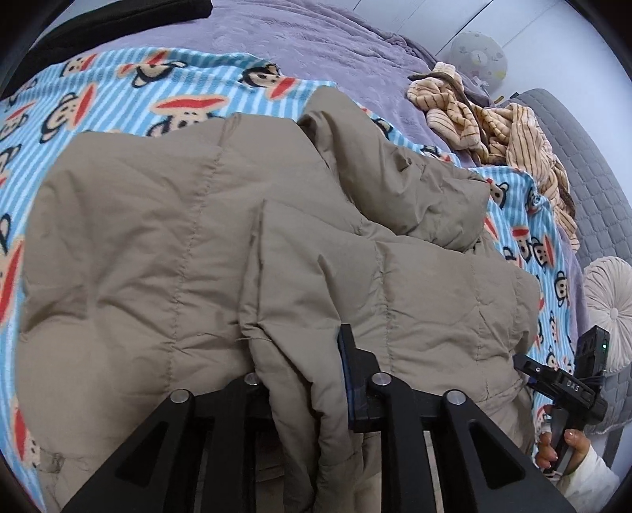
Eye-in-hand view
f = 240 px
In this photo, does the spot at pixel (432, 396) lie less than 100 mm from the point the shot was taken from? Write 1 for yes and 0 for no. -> 1
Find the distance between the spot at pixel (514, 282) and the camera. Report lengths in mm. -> 205 mm
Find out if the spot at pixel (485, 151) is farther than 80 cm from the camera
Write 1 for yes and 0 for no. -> 0
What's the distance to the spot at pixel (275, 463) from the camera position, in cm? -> 8.0 cm
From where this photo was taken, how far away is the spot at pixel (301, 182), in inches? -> 5.4 in
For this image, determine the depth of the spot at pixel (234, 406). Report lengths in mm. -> 65 mm
